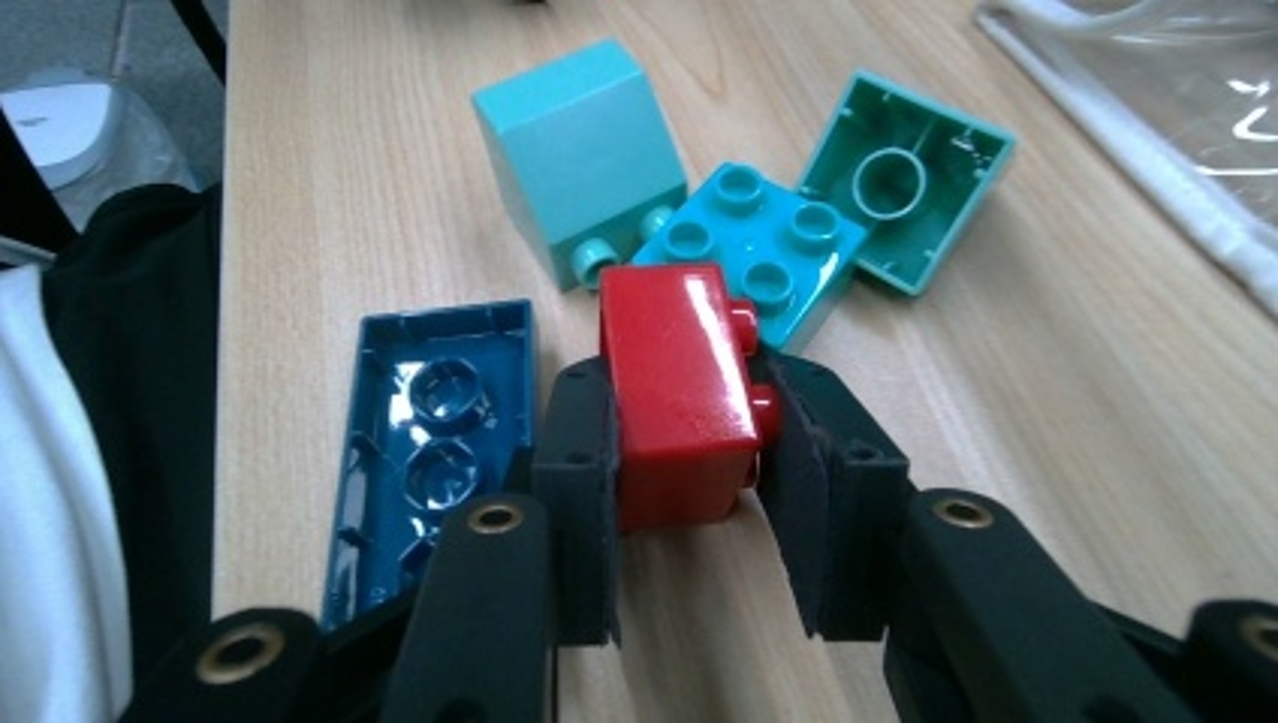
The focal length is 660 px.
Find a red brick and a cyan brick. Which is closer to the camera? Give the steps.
Red brick: pixel (679, 393), depth ≈ 7.9 cm
Cyan brick: pixel (755, 251), depth ≈ 11.8 cm
Comparison: 7.9 < 11.8
Closer: red brick
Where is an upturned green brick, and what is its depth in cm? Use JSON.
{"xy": [902, 179], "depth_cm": 12.3}
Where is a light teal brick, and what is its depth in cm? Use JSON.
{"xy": [583, 149], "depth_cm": 12.4}
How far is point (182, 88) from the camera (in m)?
1.20
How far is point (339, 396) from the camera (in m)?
0.13
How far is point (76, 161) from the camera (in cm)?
75.1
